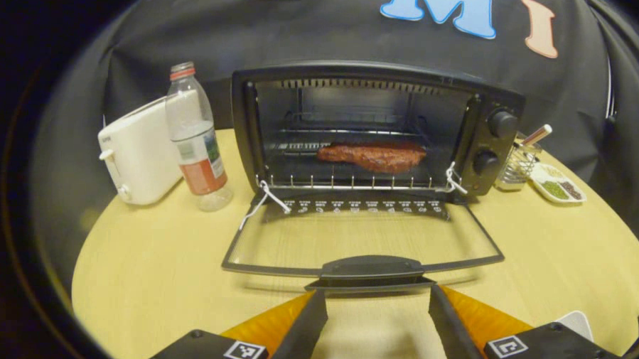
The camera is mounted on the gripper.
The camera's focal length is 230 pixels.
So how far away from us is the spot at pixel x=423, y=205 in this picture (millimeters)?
Approx. 298 millimeters

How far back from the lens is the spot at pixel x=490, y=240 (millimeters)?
Approx. 210 millimeters

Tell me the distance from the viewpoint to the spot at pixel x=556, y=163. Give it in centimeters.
Approx. 38.3 centimeters

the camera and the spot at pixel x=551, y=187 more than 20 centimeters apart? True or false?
True

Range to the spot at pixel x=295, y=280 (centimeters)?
Approx. 21.8 centimeters

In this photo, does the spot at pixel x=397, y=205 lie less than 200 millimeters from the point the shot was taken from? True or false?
False

